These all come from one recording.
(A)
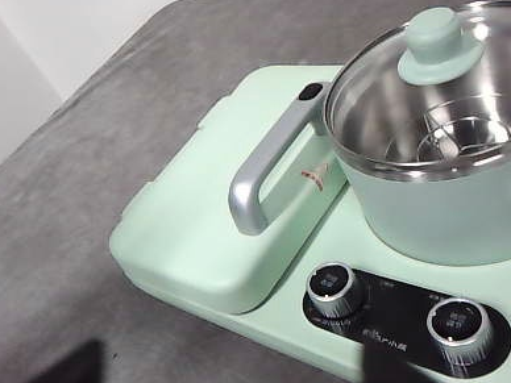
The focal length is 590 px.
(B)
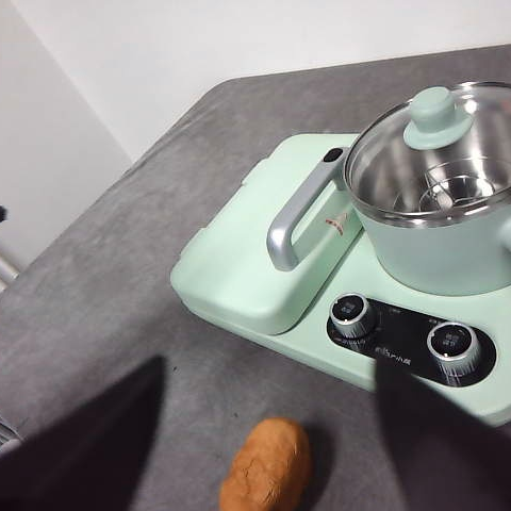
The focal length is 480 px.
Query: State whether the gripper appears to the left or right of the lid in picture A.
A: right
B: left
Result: B
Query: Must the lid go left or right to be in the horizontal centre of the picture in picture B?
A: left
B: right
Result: A
